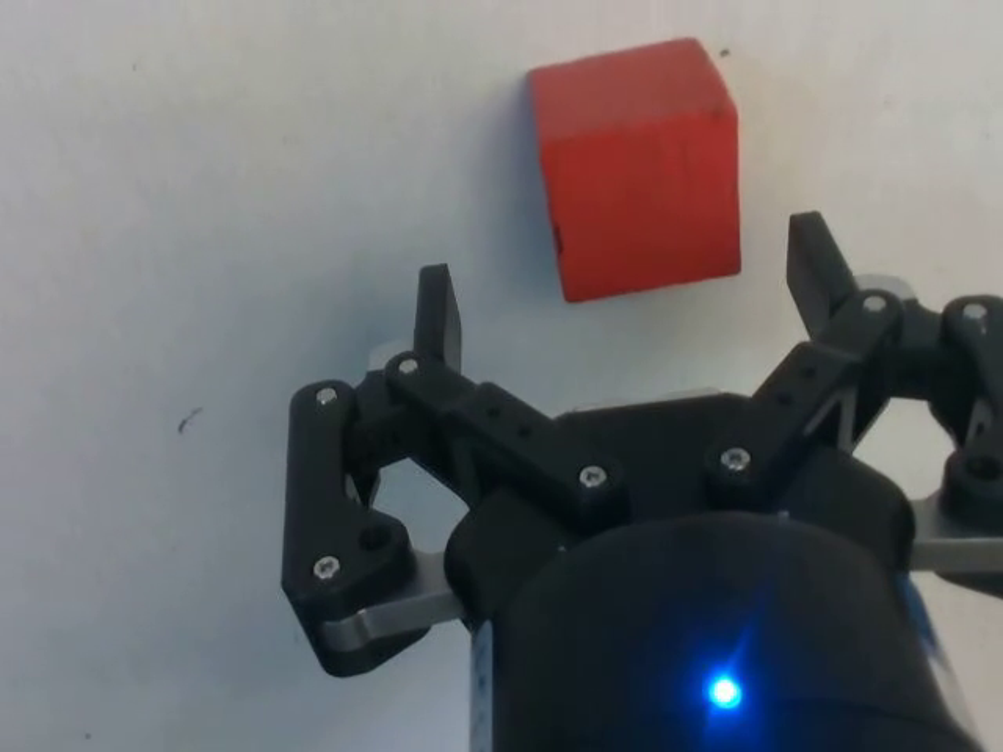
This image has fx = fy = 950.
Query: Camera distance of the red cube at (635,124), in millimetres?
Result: approx. 233 mm
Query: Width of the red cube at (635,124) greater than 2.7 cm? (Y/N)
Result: Y
